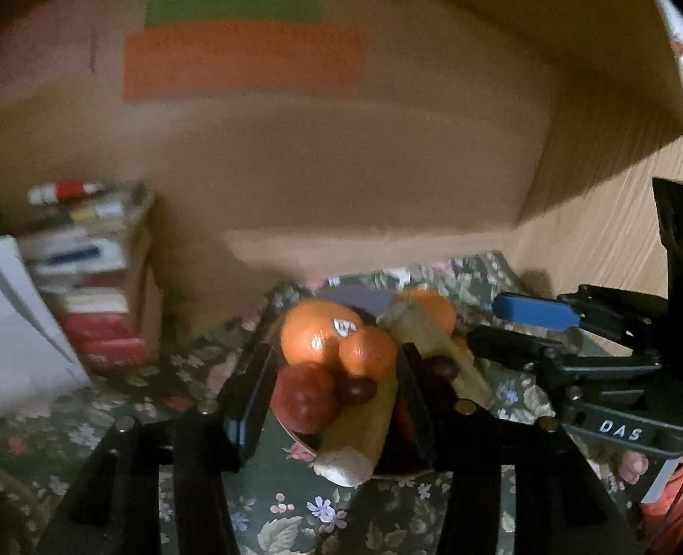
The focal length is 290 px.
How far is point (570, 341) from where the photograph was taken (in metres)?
0.315

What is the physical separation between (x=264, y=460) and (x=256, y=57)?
30.2 centimetres

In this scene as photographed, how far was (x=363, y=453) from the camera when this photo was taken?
0.440ft

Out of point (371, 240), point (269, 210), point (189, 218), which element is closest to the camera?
point (189, 218)

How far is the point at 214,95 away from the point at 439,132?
0.229 m

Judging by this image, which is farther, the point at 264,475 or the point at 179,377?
the point at 179,377

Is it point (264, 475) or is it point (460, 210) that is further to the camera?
point (460, 210)

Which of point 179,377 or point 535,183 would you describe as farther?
point 535,183

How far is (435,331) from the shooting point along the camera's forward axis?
0.204 m

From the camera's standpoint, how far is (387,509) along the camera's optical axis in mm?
154

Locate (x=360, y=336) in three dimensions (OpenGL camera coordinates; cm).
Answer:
(1.2, -3.6, -17.6)

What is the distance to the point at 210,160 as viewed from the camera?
22.0cm

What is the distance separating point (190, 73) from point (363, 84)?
0.150m

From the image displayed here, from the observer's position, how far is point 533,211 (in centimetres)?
38.5

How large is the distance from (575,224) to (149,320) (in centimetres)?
52.3

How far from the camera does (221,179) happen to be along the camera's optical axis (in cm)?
23.5

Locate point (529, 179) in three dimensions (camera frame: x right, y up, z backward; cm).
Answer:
(29.5, 15.1, -37.2)

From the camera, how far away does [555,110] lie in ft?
0.969

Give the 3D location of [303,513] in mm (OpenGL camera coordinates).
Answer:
(-24, -155, -145)

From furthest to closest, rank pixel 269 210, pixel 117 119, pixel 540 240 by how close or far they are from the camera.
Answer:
pixel 540 240 → pixel 269 210 → pixel 117 119

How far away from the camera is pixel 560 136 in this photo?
0.303m

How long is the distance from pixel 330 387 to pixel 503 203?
37.6 centimetres

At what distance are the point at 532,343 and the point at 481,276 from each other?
0.992ft
